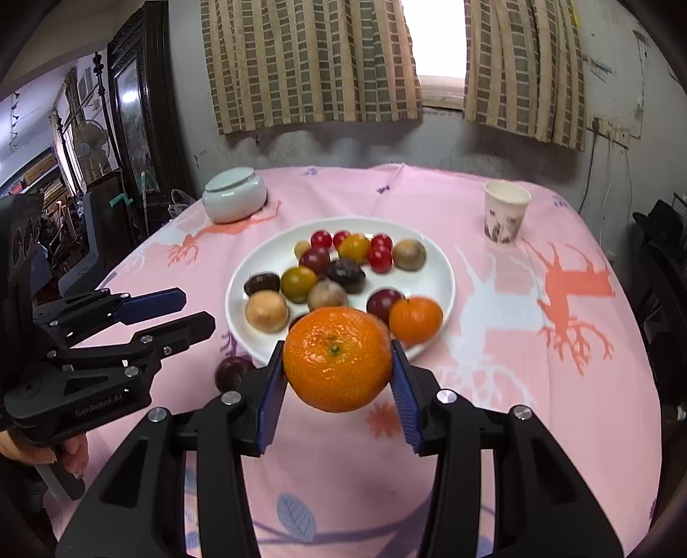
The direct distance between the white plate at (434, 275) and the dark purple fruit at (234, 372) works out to 238 mm.
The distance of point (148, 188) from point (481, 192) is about 1699 mm.
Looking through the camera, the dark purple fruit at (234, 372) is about 218 mm away.
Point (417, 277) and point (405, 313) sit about 118 mm from each other.
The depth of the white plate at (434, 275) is 295 mm.
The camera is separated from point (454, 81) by 701 mm.
